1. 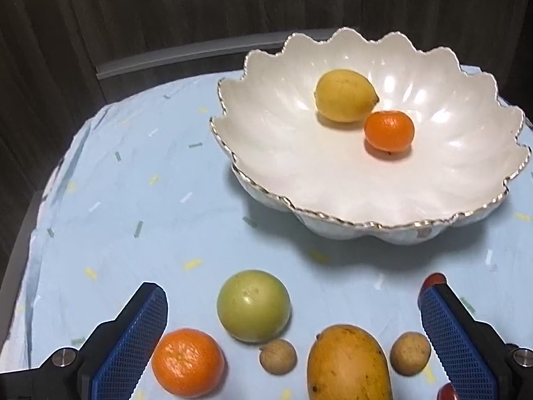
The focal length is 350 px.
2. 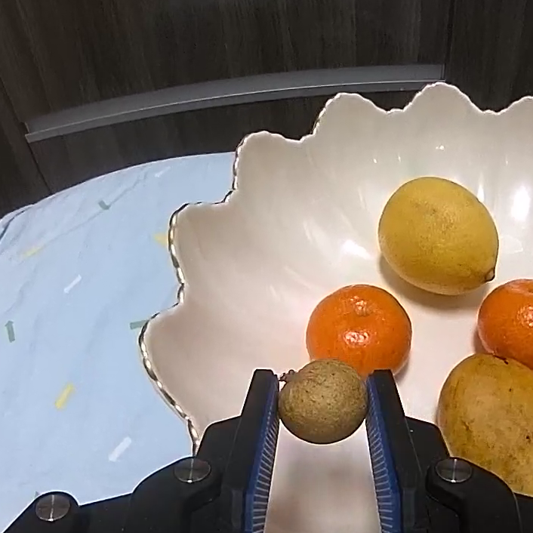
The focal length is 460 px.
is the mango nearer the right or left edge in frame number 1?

Right

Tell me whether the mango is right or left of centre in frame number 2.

Right

